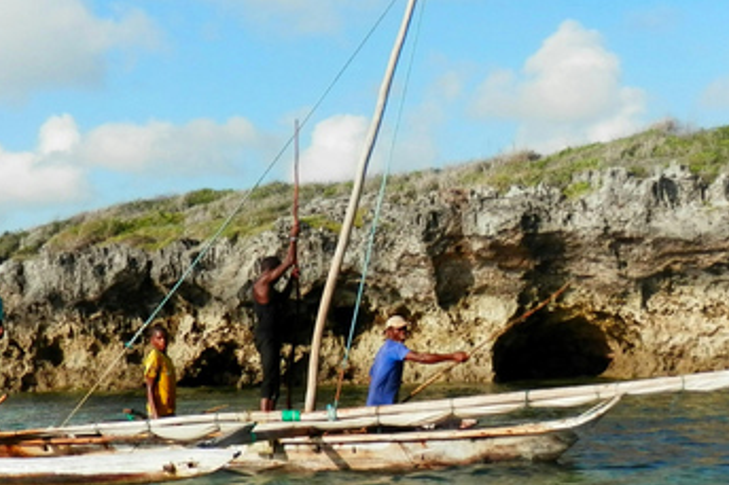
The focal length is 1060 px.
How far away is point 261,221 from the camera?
3318cm

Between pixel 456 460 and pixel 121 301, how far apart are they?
19.7 m

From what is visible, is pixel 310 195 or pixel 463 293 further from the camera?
pixel 310 195

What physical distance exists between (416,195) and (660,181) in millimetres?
7334

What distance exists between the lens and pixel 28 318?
3088 centimetres

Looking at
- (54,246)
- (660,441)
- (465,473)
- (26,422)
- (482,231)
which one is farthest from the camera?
(54,246)

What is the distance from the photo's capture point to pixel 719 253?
85.7 feet

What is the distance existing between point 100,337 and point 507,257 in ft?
40.7

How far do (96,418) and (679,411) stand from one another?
1197 cm

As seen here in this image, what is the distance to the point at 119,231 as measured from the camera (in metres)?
36.0

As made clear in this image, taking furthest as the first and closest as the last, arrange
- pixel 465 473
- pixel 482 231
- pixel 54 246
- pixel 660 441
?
pixel 54 246 > pixel 482 231 > pixel 660 441 > pixel 465 473

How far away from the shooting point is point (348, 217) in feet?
46.3

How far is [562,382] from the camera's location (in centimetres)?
2705

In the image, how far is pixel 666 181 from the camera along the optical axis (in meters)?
26.4

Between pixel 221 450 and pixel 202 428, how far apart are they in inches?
44.7

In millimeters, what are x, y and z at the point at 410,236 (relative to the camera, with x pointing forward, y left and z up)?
(27148, -1154, 147)

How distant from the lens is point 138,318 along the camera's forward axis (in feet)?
101

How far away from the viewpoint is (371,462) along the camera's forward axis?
13033 millimetres

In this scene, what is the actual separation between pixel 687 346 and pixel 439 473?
53.1ft

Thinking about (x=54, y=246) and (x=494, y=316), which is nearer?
(x=494, y=316)

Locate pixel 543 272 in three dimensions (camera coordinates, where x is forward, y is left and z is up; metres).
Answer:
(27.60, -4.63, -0.79)

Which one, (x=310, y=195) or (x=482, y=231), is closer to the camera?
(x=482, y=231)

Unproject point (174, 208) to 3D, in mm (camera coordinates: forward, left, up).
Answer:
(40300, 7254, 1278)
